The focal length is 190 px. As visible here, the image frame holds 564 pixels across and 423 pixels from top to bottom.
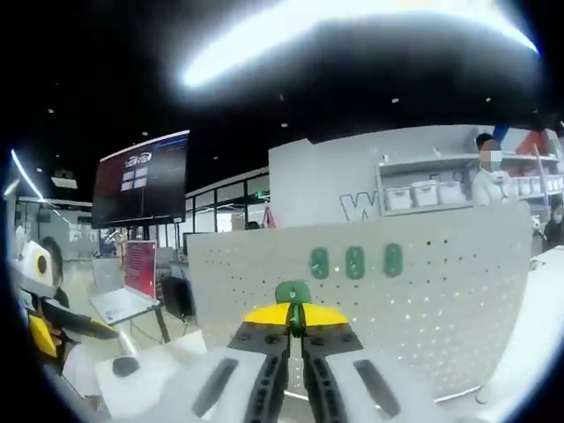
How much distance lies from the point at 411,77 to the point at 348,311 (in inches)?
97.54

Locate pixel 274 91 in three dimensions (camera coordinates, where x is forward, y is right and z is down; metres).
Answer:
(1.856, -0.221, -1.498)

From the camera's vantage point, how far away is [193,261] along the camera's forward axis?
404 mm

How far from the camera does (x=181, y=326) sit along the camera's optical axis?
185.2 centimetres

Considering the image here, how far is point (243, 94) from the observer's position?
1.860m

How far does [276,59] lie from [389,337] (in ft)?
7.023

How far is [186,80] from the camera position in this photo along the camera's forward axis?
1.334 m

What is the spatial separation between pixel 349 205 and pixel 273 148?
1.652m

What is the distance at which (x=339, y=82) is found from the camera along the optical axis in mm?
1695

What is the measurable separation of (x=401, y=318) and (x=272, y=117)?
2.681 meters

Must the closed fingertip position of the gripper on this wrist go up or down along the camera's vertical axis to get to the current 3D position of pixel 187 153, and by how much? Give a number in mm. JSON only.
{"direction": "up", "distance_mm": 288}

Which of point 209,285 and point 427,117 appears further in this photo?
point 427,117

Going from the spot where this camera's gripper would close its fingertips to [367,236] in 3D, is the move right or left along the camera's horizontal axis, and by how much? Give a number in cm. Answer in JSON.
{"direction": "right", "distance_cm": 8.7}

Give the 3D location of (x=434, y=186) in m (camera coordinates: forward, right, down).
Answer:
(1.597, 1.541, -0.332)

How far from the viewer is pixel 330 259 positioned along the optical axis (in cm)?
25.6

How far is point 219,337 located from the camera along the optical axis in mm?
361

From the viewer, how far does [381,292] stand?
220 mm

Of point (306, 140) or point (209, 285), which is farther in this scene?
point (306, 140)

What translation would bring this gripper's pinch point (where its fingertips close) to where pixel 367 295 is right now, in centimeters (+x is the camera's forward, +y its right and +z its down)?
(10.0, 9.2, 5.4)

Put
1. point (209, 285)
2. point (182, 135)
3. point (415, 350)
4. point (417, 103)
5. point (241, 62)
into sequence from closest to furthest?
1. point (415, 350)
2. point (209, 285)
3. point (182, 135)
4. point (241, 62)
5. point (417, 103)

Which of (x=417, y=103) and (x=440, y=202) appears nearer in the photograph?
(x=440, y=202)

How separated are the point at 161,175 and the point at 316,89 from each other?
2.028m

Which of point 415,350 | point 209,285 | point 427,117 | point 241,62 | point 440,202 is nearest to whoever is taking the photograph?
point 415,350

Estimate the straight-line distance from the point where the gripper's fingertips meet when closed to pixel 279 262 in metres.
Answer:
0.168

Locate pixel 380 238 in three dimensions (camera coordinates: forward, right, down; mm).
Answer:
(226, 115, 29)

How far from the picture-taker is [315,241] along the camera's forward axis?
0.267 meters

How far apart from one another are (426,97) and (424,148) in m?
0.812
